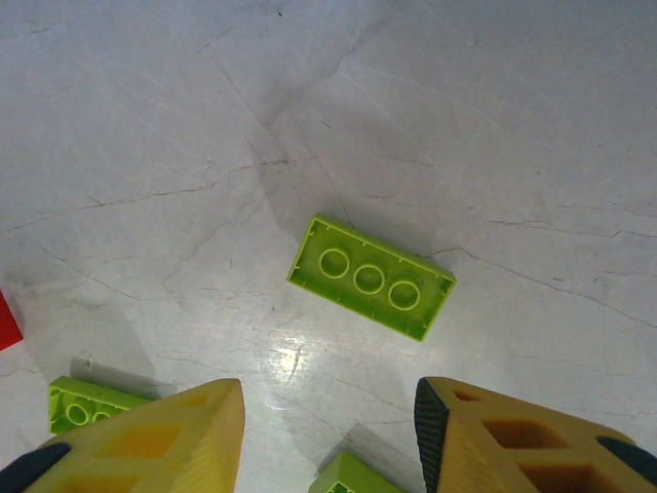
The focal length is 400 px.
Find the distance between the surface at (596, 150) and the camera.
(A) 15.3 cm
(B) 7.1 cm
A
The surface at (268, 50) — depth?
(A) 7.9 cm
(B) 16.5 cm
B
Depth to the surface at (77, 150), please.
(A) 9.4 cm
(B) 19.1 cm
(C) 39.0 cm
B
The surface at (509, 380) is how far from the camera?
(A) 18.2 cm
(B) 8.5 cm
A
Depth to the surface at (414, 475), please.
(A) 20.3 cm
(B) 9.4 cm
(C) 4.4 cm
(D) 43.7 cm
A
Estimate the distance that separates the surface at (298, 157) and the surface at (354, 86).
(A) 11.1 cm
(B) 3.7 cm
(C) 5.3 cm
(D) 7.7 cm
B
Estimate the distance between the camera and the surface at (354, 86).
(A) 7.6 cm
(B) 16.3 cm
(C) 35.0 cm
B
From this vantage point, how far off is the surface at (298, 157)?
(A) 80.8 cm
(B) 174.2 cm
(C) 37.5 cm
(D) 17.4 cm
D
